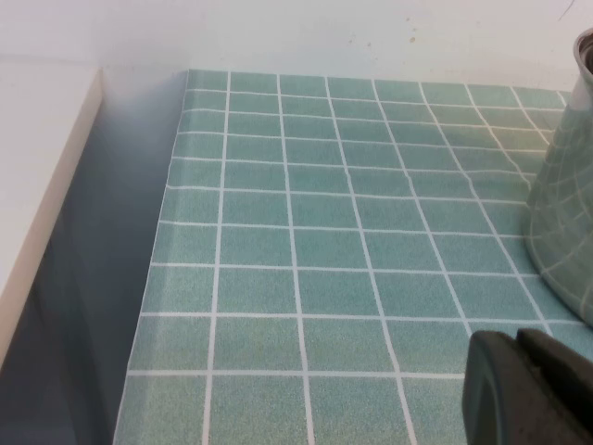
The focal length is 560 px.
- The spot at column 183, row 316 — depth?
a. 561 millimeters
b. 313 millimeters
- b
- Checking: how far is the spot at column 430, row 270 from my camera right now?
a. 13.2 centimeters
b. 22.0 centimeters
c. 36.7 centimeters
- c
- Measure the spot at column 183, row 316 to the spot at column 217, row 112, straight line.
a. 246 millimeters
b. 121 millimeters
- a
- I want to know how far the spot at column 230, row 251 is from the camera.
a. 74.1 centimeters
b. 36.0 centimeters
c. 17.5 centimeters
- b
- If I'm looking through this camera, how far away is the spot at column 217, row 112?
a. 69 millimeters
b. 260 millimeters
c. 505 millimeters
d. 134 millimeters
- c
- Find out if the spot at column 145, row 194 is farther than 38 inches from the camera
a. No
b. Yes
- a
